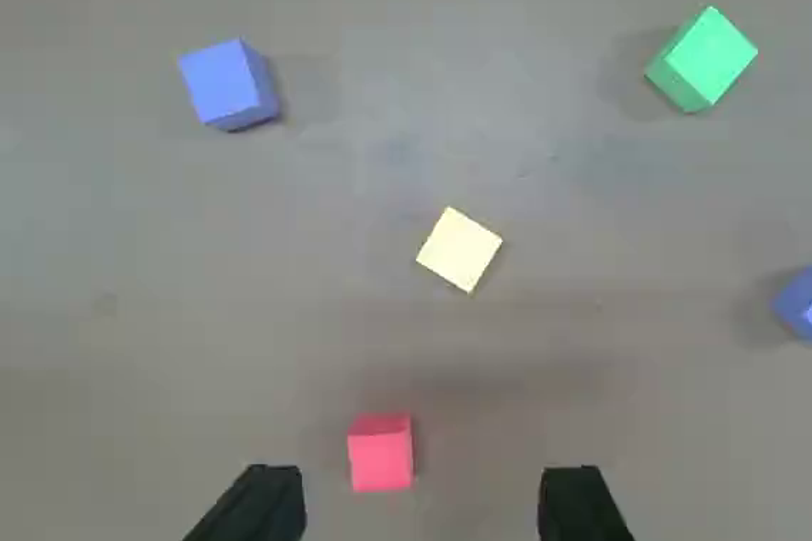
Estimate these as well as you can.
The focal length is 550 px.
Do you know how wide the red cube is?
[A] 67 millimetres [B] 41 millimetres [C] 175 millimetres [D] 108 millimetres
[A]
